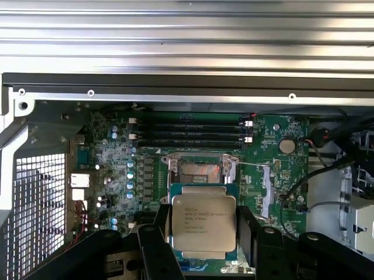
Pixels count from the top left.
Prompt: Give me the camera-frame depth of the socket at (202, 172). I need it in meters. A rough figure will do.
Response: About 0.30 m.

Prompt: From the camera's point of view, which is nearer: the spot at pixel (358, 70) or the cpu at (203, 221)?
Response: The cpu at (203, 221).

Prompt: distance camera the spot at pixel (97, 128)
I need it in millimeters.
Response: About 313 mm.

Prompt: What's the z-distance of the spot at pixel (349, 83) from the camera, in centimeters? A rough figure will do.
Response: About 15 cm.

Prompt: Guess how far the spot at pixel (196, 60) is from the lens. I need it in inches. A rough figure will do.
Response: About 13 in.

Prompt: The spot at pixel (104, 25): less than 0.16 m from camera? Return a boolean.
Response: False

